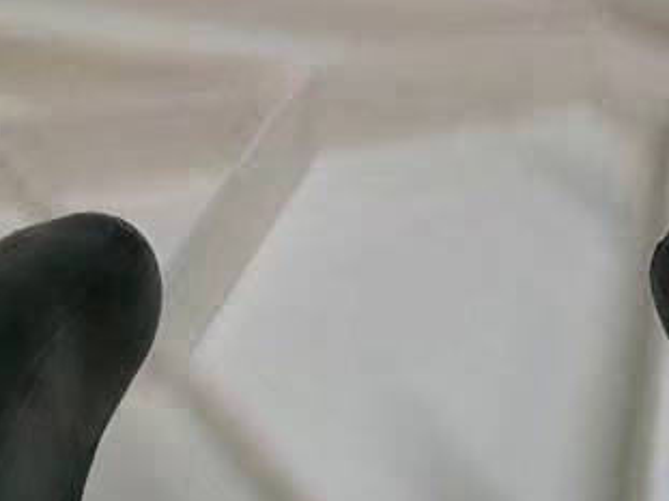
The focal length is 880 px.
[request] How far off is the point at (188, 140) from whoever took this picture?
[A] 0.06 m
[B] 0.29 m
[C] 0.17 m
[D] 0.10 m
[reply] B
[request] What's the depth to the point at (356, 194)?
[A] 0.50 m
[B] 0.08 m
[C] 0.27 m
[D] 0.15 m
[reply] C
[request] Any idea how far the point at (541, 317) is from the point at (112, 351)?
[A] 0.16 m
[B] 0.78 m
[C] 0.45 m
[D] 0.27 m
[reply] A
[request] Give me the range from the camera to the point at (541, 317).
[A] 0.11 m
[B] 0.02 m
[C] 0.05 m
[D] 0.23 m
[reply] D
